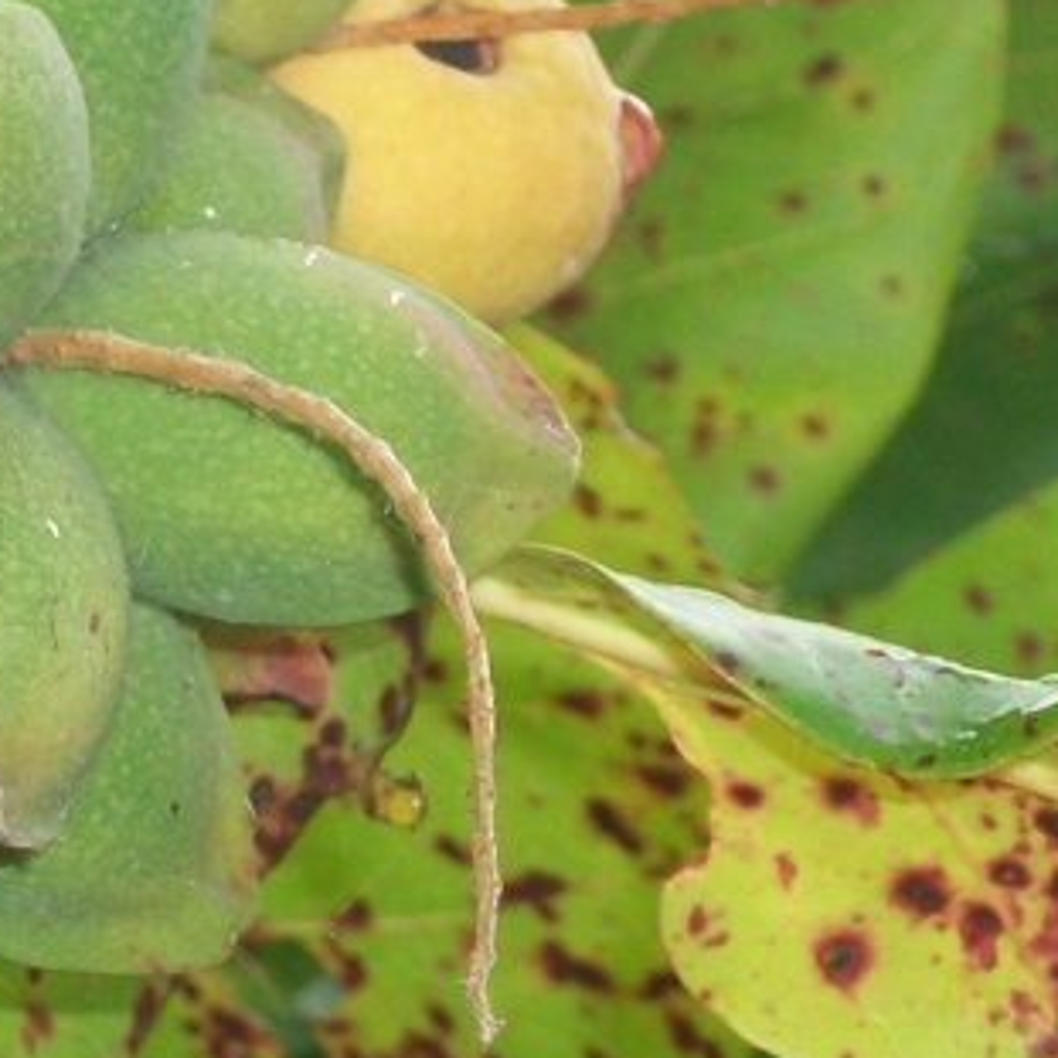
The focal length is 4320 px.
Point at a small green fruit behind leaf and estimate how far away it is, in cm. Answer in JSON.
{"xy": [273, 477], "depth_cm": 39.0}
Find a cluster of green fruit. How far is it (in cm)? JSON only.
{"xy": [1, 226], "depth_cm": 37.9}
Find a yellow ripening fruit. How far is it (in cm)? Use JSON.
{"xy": [474, 134], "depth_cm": 44.5}
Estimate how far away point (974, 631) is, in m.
0.622
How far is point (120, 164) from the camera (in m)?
0.404
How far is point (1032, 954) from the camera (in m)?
0.445
